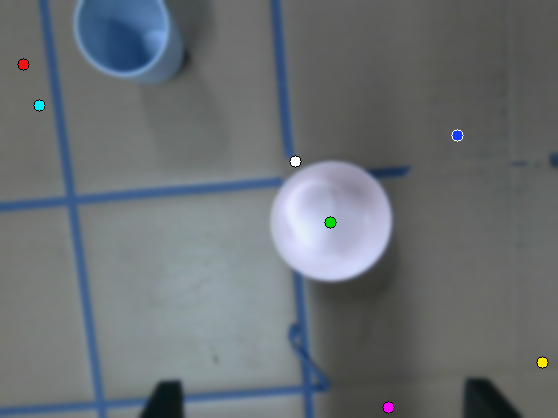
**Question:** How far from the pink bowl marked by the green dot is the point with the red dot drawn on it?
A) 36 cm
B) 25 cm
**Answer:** A

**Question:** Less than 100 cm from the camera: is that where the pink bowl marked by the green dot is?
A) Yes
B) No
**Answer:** A

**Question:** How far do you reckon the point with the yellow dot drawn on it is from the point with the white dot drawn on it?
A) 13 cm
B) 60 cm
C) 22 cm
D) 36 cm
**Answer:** D

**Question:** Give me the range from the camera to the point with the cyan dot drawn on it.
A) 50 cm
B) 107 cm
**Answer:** A

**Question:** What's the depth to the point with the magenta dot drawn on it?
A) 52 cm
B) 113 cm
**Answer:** A

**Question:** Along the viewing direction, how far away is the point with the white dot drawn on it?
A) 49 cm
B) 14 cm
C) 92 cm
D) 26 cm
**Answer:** A

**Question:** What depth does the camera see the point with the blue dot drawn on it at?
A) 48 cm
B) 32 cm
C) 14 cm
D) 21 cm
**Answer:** A

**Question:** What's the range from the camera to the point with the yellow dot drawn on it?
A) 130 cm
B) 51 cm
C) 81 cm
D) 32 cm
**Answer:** B

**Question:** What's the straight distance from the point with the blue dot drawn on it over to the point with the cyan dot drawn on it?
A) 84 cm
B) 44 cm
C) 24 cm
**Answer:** B

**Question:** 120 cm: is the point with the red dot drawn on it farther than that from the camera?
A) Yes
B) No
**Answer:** B

